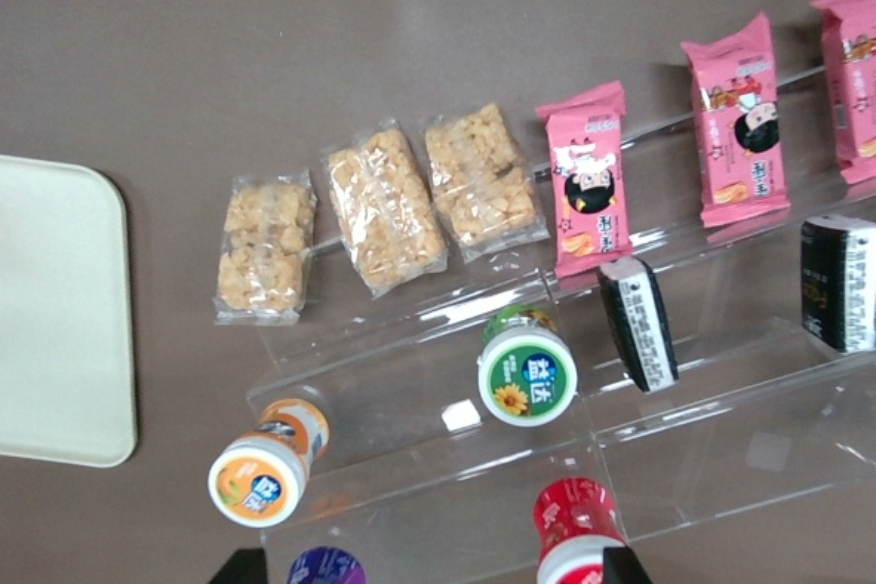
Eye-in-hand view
**Question:** Can you confirm the green gum lies to the right of the end effector?
**Answer:** Yes.

